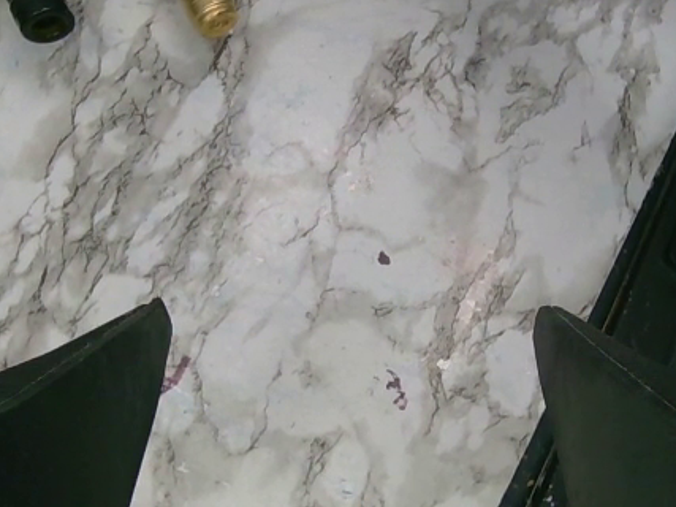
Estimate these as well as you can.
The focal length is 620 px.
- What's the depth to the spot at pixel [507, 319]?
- I'd estimate 15.9 inches.
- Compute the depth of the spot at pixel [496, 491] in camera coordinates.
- It's about 14.9 inches away.
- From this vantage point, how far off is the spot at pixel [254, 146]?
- Depth: 16.0 inches.
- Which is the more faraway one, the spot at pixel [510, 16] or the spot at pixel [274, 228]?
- That would be the spot at pixel [510, 16].
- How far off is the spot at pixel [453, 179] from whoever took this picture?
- Looks like 16.6 inches.
